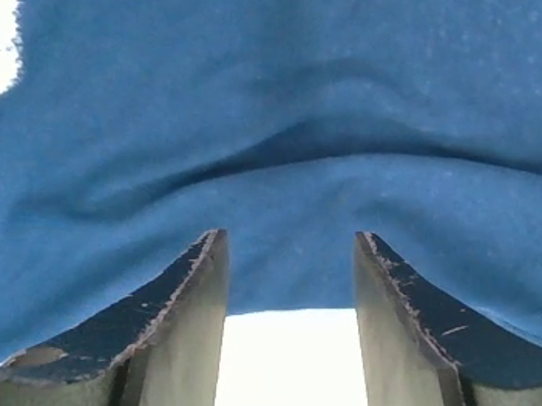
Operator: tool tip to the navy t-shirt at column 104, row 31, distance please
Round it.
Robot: It's 6 in.
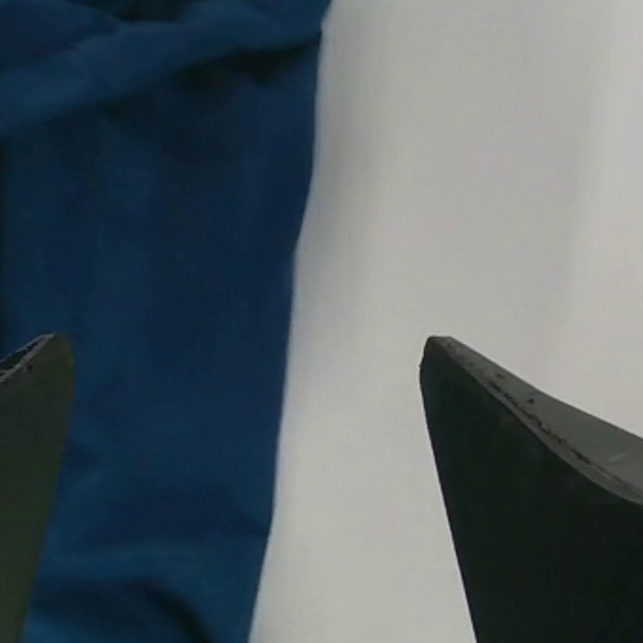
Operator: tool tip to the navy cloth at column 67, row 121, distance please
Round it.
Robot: It's 5 in.
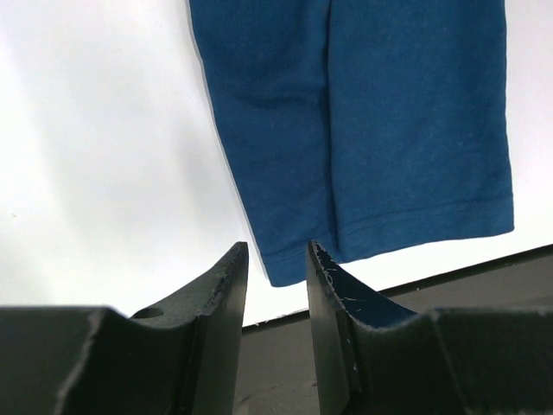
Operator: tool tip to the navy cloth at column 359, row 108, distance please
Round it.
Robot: It's 4 in.
